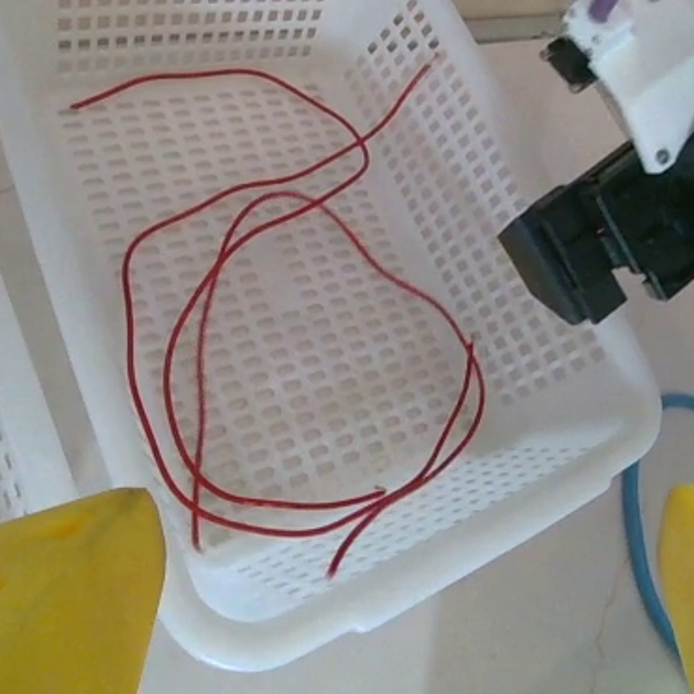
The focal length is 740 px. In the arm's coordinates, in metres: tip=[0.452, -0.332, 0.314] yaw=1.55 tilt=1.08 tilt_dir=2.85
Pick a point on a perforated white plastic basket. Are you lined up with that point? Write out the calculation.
Perforated white plastic basket: at (548, 458)
Spot straight below the gripper: (110, 659)
Gap right in the picture ≈ 0.181 m
Gap up in the picture ≈ 0.089 m
Picture right, in the arm's axes = (cos(yaw), sin(yaw)) = (cos(1.55), sin(1.55)) = (0.021, 1.000)
Picture up, in the arm's axes = (-sin(yaw), cos(yaw)) = (-1.000, 0.021)
Move = gap right × picture right + gap up × picture up = 0.181 × (0.021, 1.000) + 0.089 × (-1.000, 0.021) = (-0.085, 0.183) m
New position = tip + move = (0.452, -0.332) + (-0.085, 0.183) = (0.367, -0.149) m
Distance to move = √((-0.085)² + 0.183²) = 0.202 m
Lined up (within 0.02 m)? 0.202 ≥ 0.02, so no
